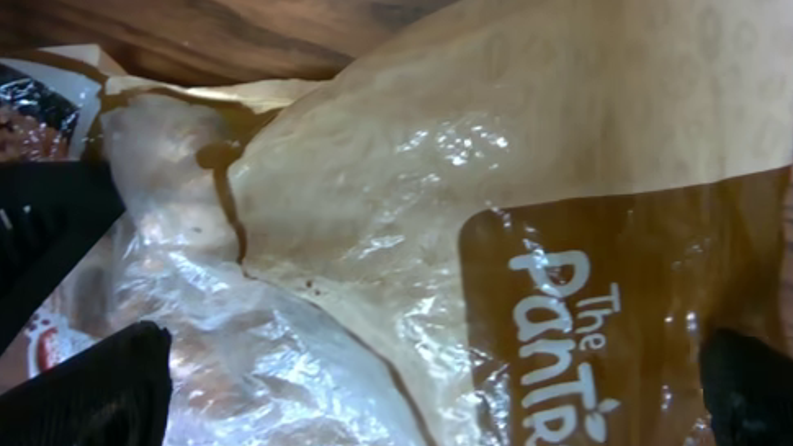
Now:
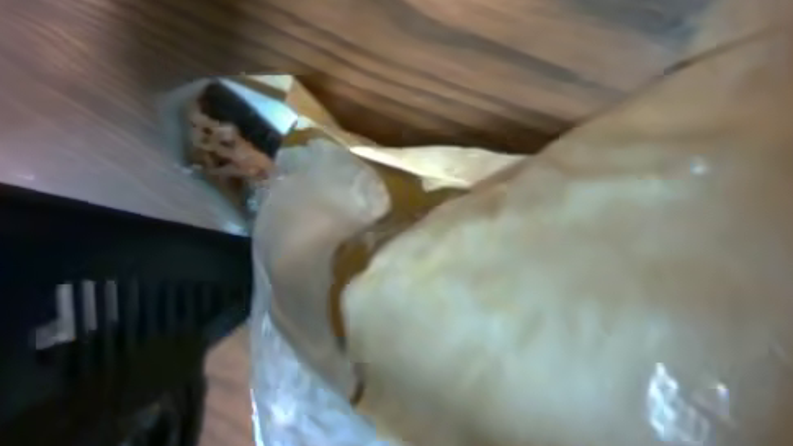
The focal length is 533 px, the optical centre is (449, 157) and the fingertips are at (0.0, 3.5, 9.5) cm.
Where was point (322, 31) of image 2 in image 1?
[149, 34]
